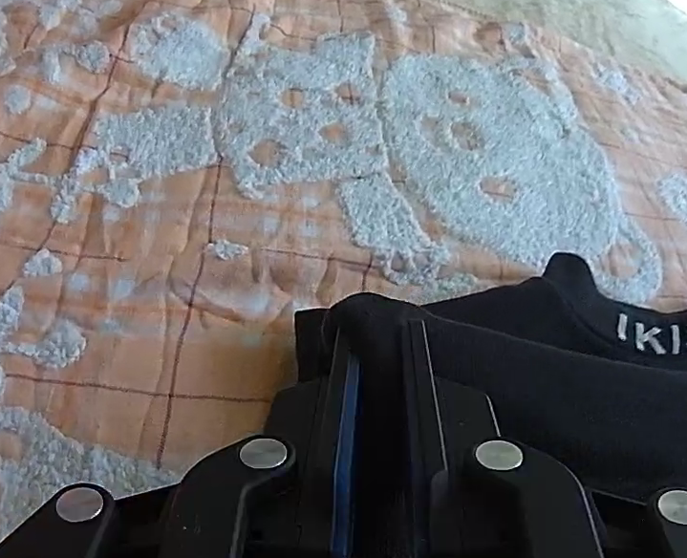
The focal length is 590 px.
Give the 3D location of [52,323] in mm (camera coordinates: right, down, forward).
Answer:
(-121, 21, 224)

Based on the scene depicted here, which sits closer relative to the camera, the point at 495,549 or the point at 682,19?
the point at 495,549

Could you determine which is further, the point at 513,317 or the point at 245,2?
the point at 245,2

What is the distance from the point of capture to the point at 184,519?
0.220ft

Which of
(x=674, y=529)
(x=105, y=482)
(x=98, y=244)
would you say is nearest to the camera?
(x=674, y=529)

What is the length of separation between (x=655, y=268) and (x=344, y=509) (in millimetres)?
358

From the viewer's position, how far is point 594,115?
466mm

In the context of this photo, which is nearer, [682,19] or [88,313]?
[88,313]

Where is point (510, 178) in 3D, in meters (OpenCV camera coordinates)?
(0.110, -0.065, 0.371)

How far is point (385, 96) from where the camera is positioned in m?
0.387

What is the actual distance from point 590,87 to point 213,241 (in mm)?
403

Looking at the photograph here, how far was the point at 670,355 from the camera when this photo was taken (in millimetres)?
299

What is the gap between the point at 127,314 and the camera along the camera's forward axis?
238 mm

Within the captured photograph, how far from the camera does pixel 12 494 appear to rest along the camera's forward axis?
0.182 metres

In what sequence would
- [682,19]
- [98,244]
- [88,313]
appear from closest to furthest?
[88,313] < [98,244] < [682,19]

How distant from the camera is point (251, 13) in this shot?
38.7 centimetres

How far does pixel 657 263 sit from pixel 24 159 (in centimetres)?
39.9

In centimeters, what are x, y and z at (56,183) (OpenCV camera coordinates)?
(-14.5, -4.4, 27.0)

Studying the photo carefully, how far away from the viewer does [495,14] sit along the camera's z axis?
53.7 centimetres

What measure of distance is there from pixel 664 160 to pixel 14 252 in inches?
19.64

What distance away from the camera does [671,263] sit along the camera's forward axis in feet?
1.217

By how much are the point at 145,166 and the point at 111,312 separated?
0.094 metres

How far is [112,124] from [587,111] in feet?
1.258
